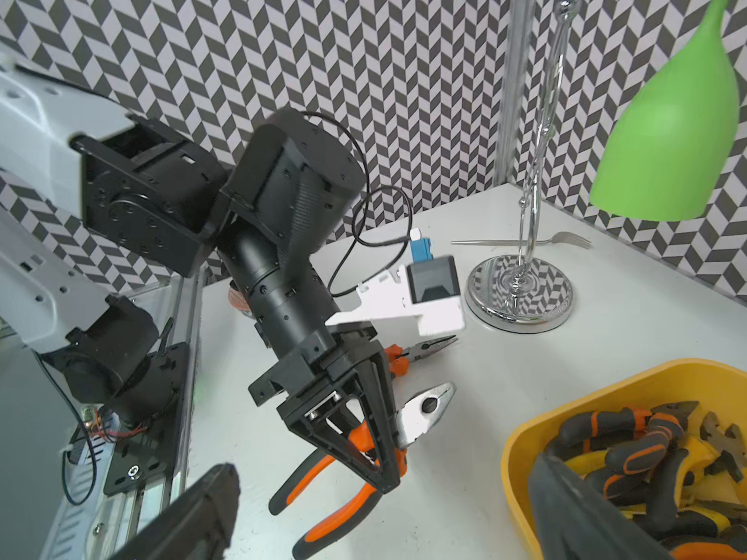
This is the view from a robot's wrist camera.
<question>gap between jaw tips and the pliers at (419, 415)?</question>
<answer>roughly 11 centimetres</answer>
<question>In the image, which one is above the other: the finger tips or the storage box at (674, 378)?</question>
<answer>the storage box at (674, 378)</answer>
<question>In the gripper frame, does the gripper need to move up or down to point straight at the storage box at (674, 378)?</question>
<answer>down</answer>
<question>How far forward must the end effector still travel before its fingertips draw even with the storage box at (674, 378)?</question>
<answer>roughly 17 centimetres</answer>
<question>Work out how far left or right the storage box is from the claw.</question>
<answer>right: 29 centimetres</answer>
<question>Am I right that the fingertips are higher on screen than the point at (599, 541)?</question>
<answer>yes</answer>
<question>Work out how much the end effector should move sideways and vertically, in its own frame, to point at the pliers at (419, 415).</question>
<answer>right: 4 centimetres, down: 7 centimetres</answer>
